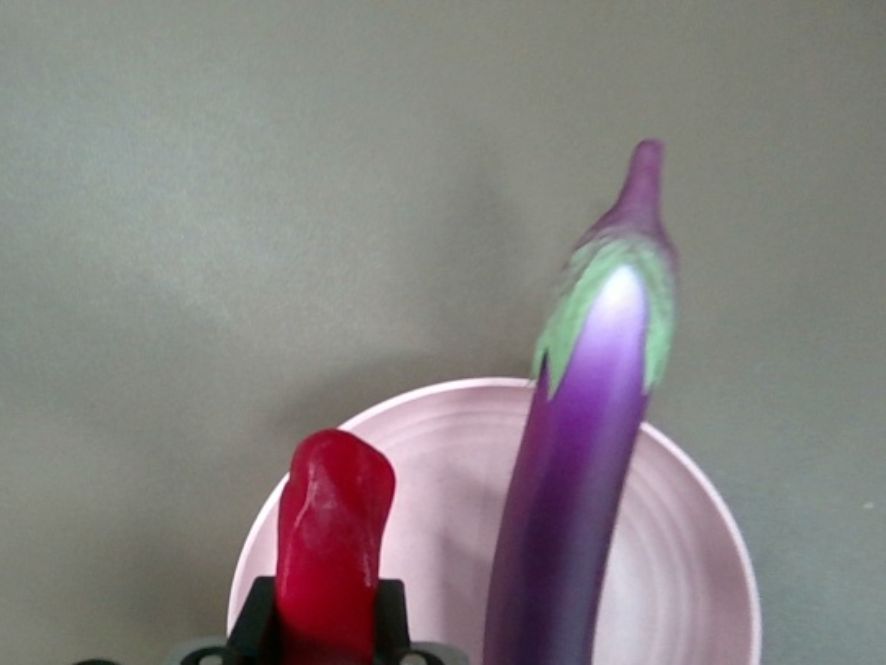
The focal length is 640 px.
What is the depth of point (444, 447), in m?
0.24
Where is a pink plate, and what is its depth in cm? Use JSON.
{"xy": [690, 608], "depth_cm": 24.2}
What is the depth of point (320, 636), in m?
0.13
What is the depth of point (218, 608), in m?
0.26
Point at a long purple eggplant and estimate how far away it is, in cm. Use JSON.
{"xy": [578, 475], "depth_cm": 19.0}
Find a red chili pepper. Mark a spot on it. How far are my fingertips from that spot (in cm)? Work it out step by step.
Where the fingertips would meet: at (327, 640), depth: about 16.4 cm
Red chili pepper: at (336, 516), depth: about 13.4 cm
Ahead = object depth - fingertip depth = 13.4 - 16.4 = -3.0 cm
Right of the fingertips: about 0.4 cm
Down from the fingertips: about -3.8 cm
Total distance = sqrt(ahead^2 + right^2 + down^2) = sqrt((-3.0)^2 + 0.4^2 + (-3.8)^2) = 4.9 cm
